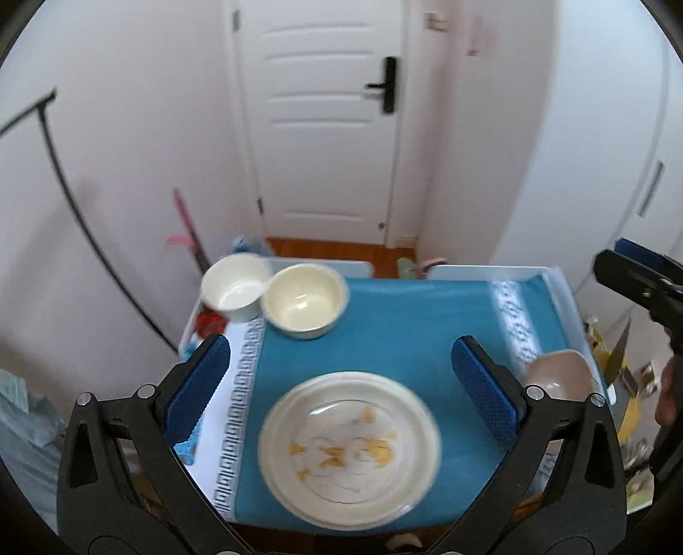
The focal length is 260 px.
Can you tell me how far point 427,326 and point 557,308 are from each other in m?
0.303

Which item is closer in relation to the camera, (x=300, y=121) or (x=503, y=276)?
(x=503, y=276)

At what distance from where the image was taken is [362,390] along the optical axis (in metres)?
0.314

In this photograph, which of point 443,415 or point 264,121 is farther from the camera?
point 264,121

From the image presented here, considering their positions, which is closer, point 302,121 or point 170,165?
point 170,165

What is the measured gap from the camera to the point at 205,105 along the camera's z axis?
78.2cm

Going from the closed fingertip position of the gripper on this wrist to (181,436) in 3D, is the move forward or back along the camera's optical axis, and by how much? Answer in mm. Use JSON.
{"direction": "back", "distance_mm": 71}

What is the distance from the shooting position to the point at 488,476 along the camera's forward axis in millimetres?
239

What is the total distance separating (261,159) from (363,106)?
1.740ft

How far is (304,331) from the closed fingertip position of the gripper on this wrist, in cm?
21.8

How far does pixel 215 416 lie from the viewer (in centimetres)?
27.9

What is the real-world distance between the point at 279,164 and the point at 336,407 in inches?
44.27

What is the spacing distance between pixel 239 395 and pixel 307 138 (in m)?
1.061

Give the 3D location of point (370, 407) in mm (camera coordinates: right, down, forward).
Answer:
(40, 170, 308)

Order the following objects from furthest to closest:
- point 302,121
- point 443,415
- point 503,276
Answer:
point 302,121
point 503,276
point 443,415

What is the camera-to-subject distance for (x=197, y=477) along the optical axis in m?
0.214

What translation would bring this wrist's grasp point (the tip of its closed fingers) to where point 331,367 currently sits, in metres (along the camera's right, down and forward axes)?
(-0.012, 0.093, 0.226)

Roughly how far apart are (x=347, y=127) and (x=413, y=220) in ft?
1.928

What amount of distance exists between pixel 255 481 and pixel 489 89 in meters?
0.994

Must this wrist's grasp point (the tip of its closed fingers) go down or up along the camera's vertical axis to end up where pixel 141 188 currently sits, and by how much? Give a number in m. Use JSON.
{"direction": "up", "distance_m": 0.309}

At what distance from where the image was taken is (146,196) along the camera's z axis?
631mm

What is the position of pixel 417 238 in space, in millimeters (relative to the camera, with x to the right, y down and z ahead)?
(425, -219, 1389)

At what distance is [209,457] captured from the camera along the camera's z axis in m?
0.239

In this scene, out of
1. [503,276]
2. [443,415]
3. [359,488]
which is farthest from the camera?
[503,276]

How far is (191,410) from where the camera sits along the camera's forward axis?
70 millimetres

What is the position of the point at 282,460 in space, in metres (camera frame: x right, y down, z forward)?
(-0.068, 0.218, 0.249)

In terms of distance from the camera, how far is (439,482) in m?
0.241
